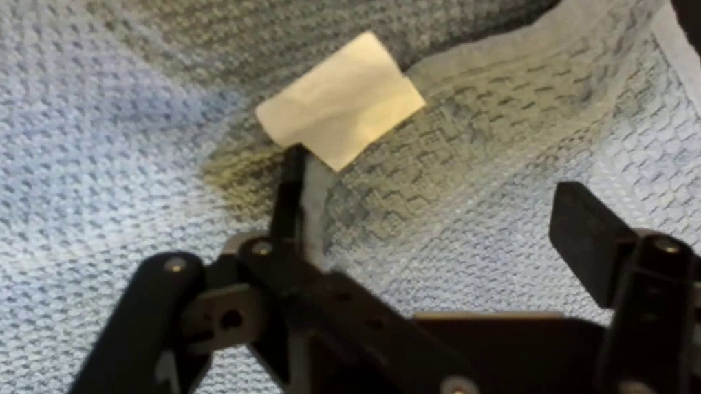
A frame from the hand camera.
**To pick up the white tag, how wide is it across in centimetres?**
A gripper closing on the white tag needs an opening of about 4.0 cm.

